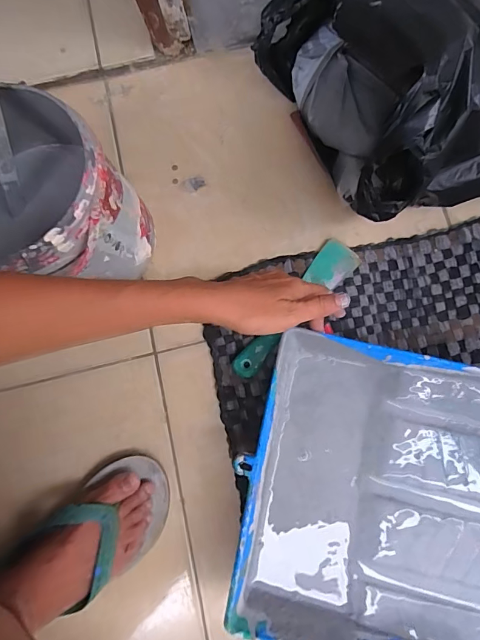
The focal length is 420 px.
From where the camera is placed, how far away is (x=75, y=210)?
360mm

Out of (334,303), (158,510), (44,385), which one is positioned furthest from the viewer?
(44,385)

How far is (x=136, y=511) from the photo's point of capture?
0.48 meters

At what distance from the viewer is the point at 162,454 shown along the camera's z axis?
515 mm

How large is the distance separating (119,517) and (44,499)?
108 millimetres

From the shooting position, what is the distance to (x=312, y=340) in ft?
1.48

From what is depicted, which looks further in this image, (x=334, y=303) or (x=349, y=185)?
(x=349, y=185)

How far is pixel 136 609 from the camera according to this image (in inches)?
19.54

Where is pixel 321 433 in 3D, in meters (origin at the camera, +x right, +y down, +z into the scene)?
(0.094, 0.126, 0.476)

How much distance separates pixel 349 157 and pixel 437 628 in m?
0.52

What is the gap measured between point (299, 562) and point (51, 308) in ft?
1.17

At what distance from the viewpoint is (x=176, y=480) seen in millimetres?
511

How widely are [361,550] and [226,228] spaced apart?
401 millimetres

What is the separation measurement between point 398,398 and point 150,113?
1.617ft

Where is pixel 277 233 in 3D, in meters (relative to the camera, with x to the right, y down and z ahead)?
(0.050, -0.113, 0.530)

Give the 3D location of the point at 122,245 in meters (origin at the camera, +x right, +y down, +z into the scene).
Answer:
(-0.124, -0.083, 0.463)

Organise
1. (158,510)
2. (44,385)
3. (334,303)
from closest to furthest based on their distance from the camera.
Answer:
(334,303) → (158,510) → (44,385)

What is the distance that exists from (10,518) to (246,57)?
0.65 metres

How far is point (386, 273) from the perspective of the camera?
0.51 metres

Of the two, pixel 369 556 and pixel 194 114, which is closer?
pixel 369 556

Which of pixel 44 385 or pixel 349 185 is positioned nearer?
pixel 349 185

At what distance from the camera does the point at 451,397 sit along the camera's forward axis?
1.471 ft

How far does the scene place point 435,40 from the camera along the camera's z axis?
338mm
